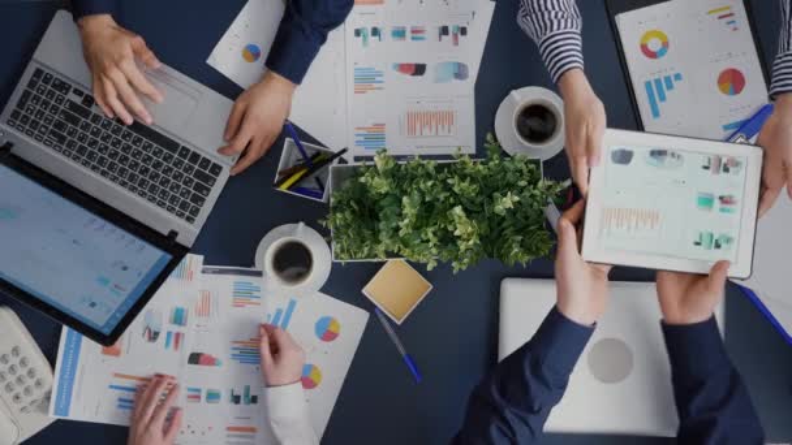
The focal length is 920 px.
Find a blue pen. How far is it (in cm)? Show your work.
Location: (397, 345)
Edges: (375, 307), (420, 381)
Apparent size = sqrt((420 - 375)**2 + (381 - 307)**2) = 87 px
True size ~ 14.1 cm
Distance from the camera = focal length * true size / apparent size = 920 * 14.1 / 87 = 149.1 cm
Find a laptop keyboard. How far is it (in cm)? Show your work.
Location: (113, 146)
Edges: (20, 96), (207, 195)
Apparent size = sqrt((207 - 20)**2 + (195 - 96)**2) = 212 px
True size ~ 34.5 cm
Distance from the camera = focal length * true size / apparent size = 920 * 34.5 / 212 = 149.7 cm
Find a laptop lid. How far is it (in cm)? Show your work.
Location: (605, 362)
Edges: (503, 281), (678, 419)
Apparent size = sqrt((678 - 503)**2 + (419 - 281)**2) = 223 px
True size ~ 35.5 cm
Distance from the camera = focal length * true size / apparent size = 920 * 35.5 / 223 = 146.5 cm
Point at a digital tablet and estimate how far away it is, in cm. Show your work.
Location: (672, 203)
Edges: (586, 203), (757, 204)
Apparent size = sqrt((757 - 586)**2 + (204 - 203)**2) = 171 px
True size ~ 24.3 cm
Distance from the camera = focal length * true size / apparent size = 920 * 24.3 / 171 = 130.7 cm
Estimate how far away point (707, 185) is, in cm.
131.2
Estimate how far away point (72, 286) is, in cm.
144.7
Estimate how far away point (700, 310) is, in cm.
139.7
